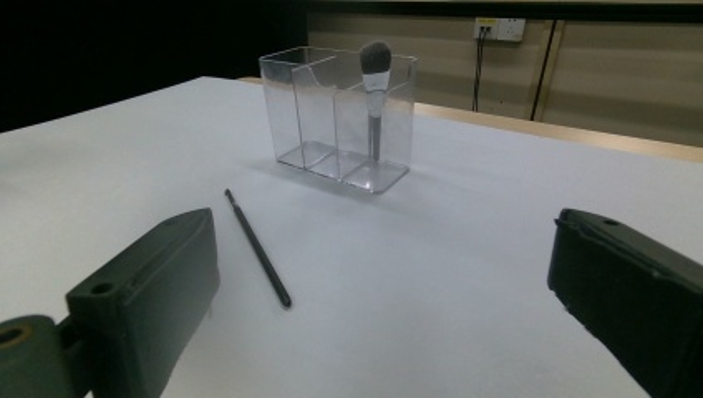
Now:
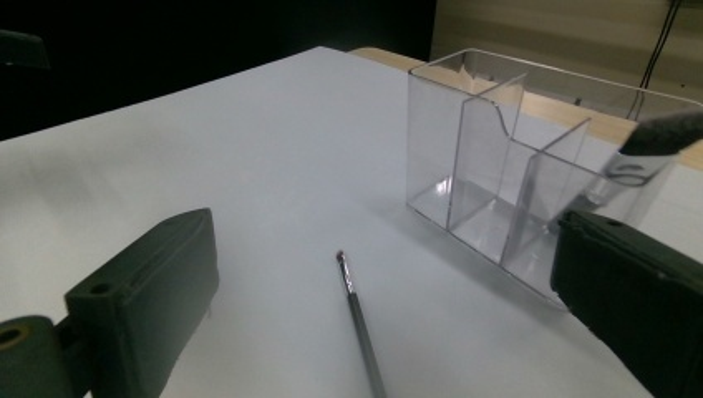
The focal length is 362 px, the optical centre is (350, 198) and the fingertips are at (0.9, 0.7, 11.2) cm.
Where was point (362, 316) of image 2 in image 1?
[246, 218]
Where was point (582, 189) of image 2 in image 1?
[367, 110]
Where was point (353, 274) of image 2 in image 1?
[238, 199]
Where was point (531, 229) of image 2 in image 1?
[360, 159]
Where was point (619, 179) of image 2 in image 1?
[374, 93]
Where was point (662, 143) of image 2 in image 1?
[373, 63]
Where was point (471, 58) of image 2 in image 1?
[303, 53]
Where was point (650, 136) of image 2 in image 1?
[367, 59]
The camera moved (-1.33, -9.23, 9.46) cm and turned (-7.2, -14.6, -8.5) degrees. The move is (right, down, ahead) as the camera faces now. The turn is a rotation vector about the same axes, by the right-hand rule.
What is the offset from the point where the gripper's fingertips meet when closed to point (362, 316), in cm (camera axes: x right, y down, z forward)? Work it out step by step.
In image 1: (246, 218)
Lens distortion: small
With the camera's turn undone = (246, 218) rotated by (7.2, 14.6, 8.5) degrees = (342, 164)
Parallax in y = 164 − 316 = -152 px
Pixels from centre = 164 − 198 = -34 px
Depth = (focal length × move down − pixels from centre × move ahead) / parallax = (362 × (-9.23) − (-34) × 9.46) / (-152) = (-3341.26 − (-321.64)) / (-152) = -3019.62 / (-152) = 19.9 cm
Right of the camera = (x − centre x) × depth / focal length = (362 − 350) × 19.9 / 362 = 0.7 cm
Down from the camera = (y − centre y) × depth / focal length = (316 − 198) × 19.9 / 362 = 6.5 cm
Offset = (right, down, depth) − fingertips = (0.7, 6.5, 19.9) − (0.9, 0.7, 11.2) = (-0.2, 5.8, 8.7) cm
Between the fingers? no
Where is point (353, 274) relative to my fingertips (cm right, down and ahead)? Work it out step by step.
In image 1: (238, 199)
Lens distortion: small
With the camera's turn undone = (238, 199) rotated by (7.2, 14.6, 8.5) degrees = (337, 145)
Parallax in y = 145 − 274 = -129 px
Pixels from centre = 145 − 198 = -53 px
Depth = (focal length × move down − pixels from centre × move ahead) / parallax = (362 × (-9.23) − (-53) × 9.46) / (-129) = (-3341.26 − (-501.38)) / (-129) = -2839.88 / (-129) = 22.0 cm
Right of the camera = (x − centre x) × depth / focal length = (353 − 350) × 22.0 / 362 = 0.2 cm
Down from the camera = (y − centre y) × depth / focal length = (274 − 198) × 22.0 / 362 = 4.6 cm
Offset = (right, down, depth) − fingertips = (0.2, 4.6, 22.0) − (0.9, 0.7, 11.2) = (-0.7, 3.9, 10.8) cm
Between the fingers? no
